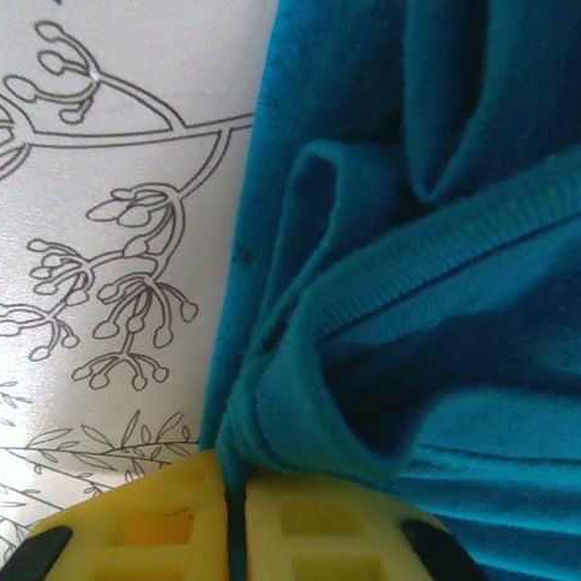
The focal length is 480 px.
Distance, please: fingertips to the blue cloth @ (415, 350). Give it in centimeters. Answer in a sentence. The blue cloth @ (415, 350) is located 4.3cm from the end effector's fingertips.
